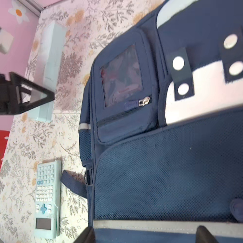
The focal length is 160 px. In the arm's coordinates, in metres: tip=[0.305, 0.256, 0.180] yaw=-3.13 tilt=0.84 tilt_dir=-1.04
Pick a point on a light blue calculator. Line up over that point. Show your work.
Light blue calculator: at (46, 198)
Spot straight below the gripper: (179, 215)
Error right in the picture ≈ -0.345 m
Error up in the picture ≈ -0.002 m
Picture right, in the arm's axes = (cos(yaw), sin(yaw)) = (cos(-3.13), sin(-3.13)) = (-1.000, -0.012)
Picture up, in the arm's axes = (-sin(yaw), cos(yaw)) = (0.012, -1.000)
Move = error right × picture right + error up × picture up = -0.345 × (-1.000, -0.012) + (-0.002) × (0.012, -1.000) = (0.345, 0.006) m
Goal = tip + move = (0.305, 0.256) + (0.345, 0.006) = (0.650, 0.262) m
Distance to move = √(0.345² + 0.006²) = 0.345 m
Already lined up (within 0.02 m)? 0.345 ≥ 0.02, so no
